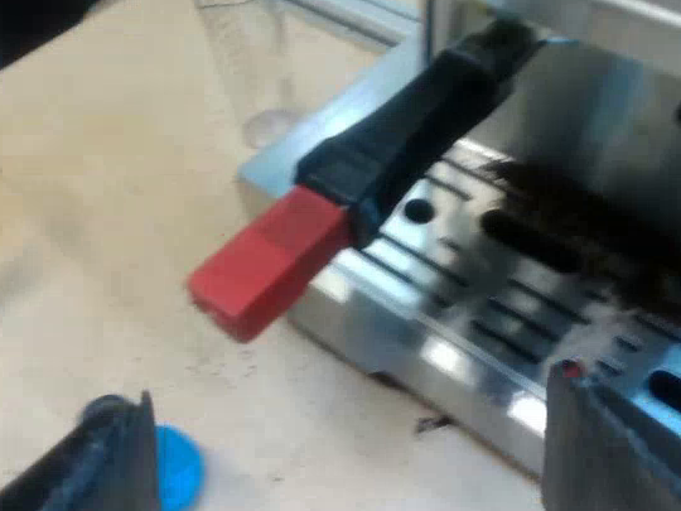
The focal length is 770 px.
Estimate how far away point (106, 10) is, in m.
0.680
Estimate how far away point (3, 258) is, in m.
0.501
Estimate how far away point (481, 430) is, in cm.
36.3
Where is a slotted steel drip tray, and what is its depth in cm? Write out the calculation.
Pixel: (500, 273)
Opposite edges: (461, 423), (597, 200)
Size in pixels = sqrt((597 - 461)^2 + (423 - 200)^2) = 261 px
Actual size ≈ 13.6 cm
Distance from the camera = focal length * actual size / size in pixels = 770 * 13.6 / 261 = 40.1 cm
